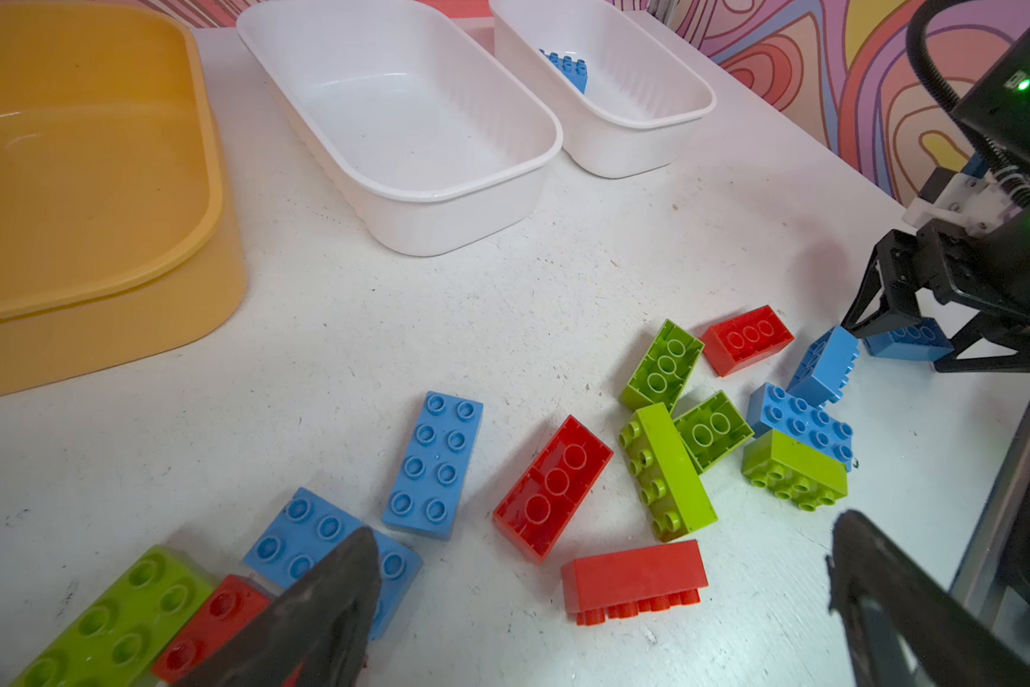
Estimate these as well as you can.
Would pulling the studs-up blue brick at <432, 473> toward the on-edge lime green brick at <672, 493> mean dragging it to the left in the image?
[a] no
[b] yes
=> [a]
With x increasing to the right across the image, is the x-coordinate of the studs-up blue brick at <432, 473> greater than that of the on-edge lime green brick at <672, 493>?
[a] no
[b] yes
=> [a]
